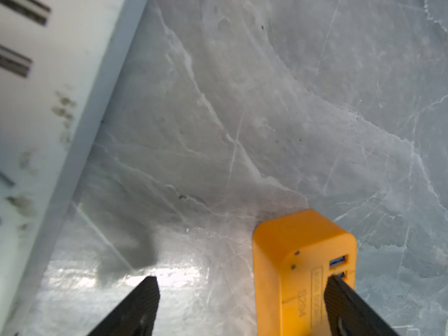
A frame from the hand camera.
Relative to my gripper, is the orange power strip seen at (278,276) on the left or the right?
right
